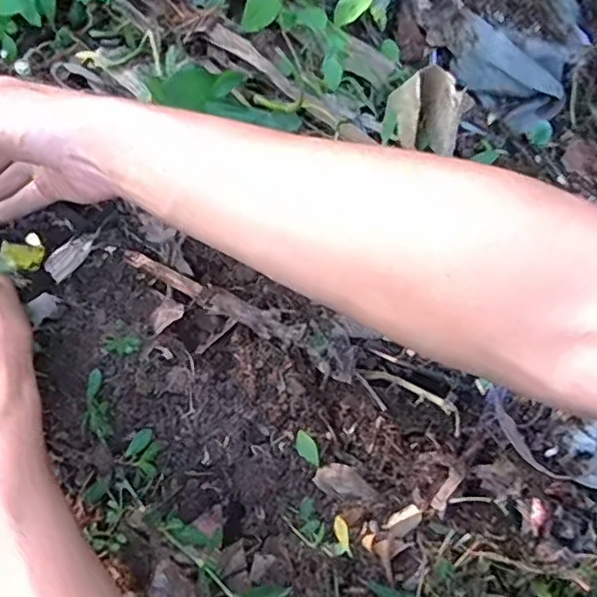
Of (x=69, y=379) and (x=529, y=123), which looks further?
(x=529, y=123)

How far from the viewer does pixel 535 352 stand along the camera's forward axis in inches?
9.78

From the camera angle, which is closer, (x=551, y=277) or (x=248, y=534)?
(x=551, y=277)

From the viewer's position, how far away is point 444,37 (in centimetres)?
62.5

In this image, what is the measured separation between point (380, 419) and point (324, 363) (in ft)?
0.192

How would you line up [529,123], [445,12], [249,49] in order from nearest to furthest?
[249,49], [445,12], [529,123]

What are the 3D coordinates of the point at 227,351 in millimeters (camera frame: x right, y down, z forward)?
(-52, 39, 456)

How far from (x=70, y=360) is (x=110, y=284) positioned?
0.063m

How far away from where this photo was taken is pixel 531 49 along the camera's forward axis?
25.85 inches

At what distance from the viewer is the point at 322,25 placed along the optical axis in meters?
0.526

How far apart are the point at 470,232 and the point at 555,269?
3.3 cm

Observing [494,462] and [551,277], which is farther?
[494,462]

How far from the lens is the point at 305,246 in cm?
28.1

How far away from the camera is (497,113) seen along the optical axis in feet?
2.211

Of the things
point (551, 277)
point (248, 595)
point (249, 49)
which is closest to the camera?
point (551, 277)

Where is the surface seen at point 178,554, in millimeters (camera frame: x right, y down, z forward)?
(-76, 162, 389)

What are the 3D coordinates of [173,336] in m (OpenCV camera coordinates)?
(-0.088, 0.027, 0.435)

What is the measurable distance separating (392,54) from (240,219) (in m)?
0.378

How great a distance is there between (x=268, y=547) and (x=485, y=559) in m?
0.156

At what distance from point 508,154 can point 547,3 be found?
157mm

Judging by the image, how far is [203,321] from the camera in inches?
17.70

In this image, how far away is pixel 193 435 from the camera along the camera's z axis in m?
0.417

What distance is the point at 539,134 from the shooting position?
668mm
